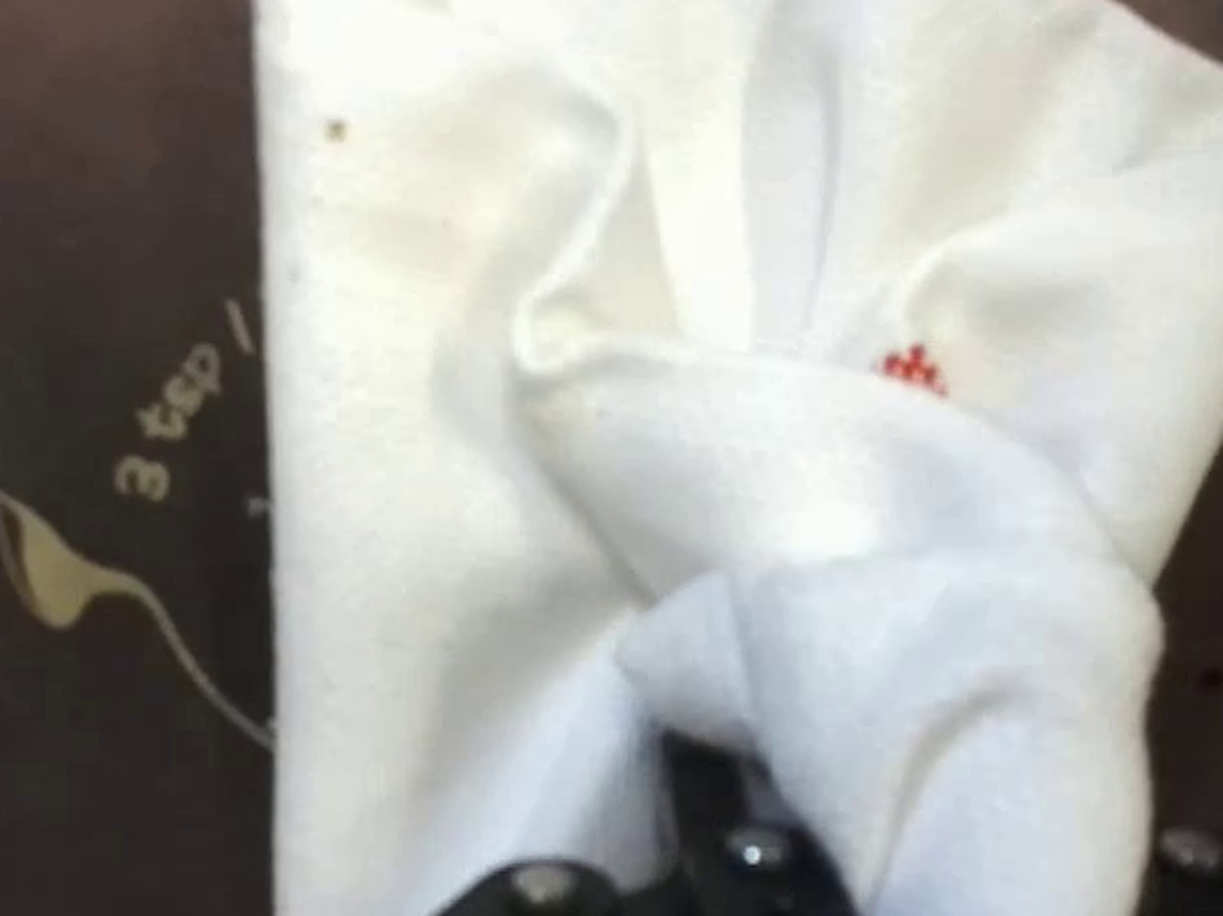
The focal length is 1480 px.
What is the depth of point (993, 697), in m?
0.129
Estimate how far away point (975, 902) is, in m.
0.124
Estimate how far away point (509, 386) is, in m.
0.153
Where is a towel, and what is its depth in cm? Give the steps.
Position in the image: (780, 216)
Endpoints: (273, 509), (1185, 509)
Size in pixels = 1185 - 273 = 912 px
True size ~ 9.5 cm
Depth = focal length * true size / size in pixels = 1480 * 9.5 / 912 = 15.4 cm
